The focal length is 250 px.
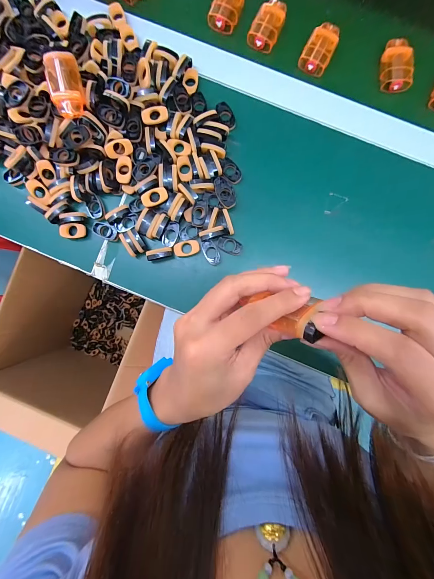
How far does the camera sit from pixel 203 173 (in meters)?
0.320

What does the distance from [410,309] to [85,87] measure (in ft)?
1.301

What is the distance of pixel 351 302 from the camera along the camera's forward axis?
14.1 centimetres

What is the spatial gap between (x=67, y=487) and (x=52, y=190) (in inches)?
13.29

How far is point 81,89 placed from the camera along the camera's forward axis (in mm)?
298

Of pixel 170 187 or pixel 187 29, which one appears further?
pixel 187 29

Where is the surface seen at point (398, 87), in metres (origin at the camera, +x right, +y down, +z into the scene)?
(0.231, -0.257, 0.324)

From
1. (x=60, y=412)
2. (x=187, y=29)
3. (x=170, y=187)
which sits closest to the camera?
(x=170, y=187)

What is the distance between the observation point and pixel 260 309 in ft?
0.501

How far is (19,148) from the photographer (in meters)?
0.316

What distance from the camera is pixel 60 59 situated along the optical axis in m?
0.289

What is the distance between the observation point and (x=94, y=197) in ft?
1.086

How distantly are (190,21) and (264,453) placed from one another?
1.809ft

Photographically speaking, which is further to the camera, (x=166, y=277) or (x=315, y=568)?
(x=166, y=277)

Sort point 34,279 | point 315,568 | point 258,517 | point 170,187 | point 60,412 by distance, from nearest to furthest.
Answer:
point 315,568
point 258,517
point 170,187
point 34,279
point 60,412

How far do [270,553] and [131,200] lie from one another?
368 mm

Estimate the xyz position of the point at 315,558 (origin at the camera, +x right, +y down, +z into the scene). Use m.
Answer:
(0.061, 0.166, 0.157)

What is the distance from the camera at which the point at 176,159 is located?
12.77 inches

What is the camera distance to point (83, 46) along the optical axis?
1.060 feet

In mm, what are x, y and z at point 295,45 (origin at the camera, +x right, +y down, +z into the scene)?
(111, -347, 362)

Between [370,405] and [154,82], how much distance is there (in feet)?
1.347

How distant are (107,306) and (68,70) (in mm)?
825

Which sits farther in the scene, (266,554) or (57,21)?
(57,21)
